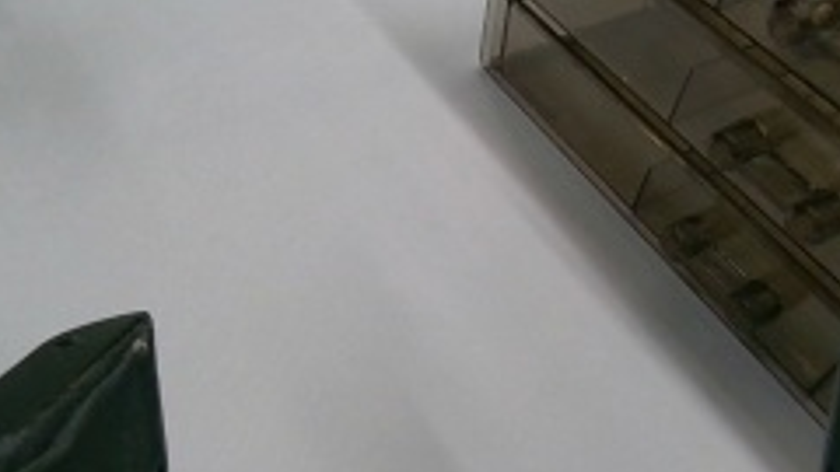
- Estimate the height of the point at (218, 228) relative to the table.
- Roughly 0.0 inches.
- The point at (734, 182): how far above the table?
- Roughly 1.6 inches.
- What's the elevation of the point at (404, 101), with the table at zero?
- Roughly 0.0 inches.
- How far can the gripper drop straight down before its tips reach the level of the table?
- Roughly 3.1 inches.
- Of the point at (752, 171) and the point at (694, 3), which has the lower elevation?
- The point at (752, 171).
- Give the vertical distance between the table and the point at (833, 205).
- Roughly 2.1 inches.
